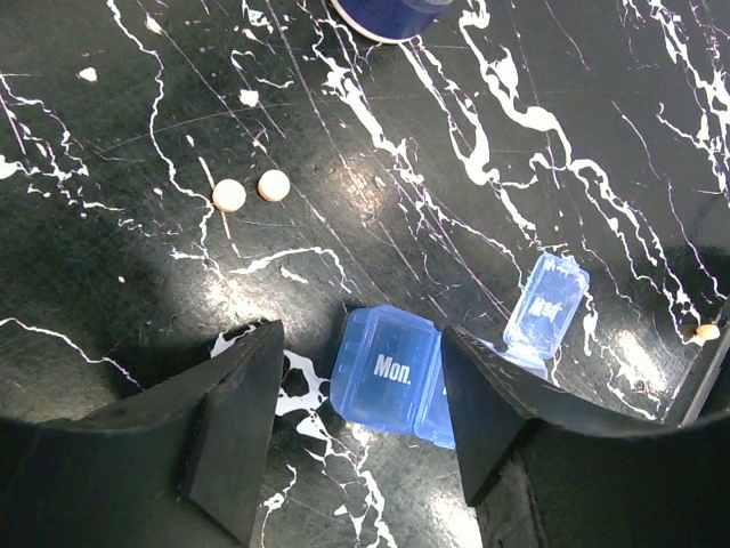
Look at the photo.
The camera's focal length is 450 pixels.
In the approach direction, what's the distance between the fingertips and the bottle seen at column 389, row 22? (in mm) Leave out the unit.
98
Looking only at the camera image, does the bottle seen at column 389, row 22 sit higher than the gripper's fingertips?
yes
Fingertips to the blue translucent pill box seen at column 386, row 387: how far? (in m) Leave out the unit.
0.019
